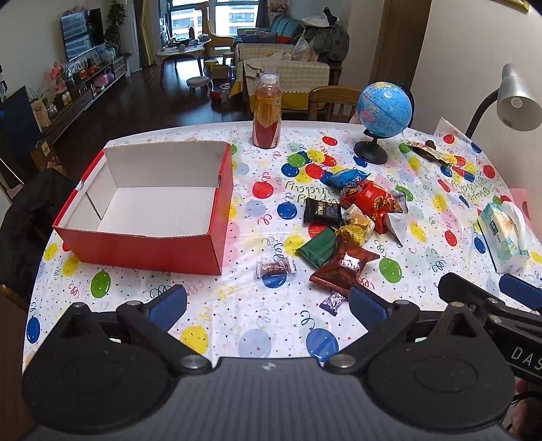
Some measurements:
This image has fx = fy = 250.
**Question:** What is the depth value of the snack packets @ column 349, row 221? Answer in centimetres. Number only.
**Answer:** 44.1

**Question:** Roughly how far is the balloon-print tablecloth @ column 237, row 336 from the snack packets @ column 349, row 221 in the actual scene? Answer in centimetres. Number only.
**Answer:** 27.3

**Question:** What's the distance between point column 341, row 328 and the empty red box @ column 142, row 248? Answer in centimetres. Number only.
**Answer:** 30.7

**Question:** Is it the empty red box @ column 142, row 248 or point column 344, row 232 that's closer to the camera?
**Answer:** empty red box @ column 142, row 248

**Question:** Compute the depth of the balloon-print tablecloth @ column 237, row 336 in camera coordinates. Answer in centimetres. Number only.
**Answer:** 32.9

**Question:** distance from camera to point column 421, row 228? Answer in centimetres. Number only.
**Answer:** 46.8

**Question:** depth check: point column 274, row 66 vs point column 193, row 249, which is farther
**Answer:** point column 274, row 66

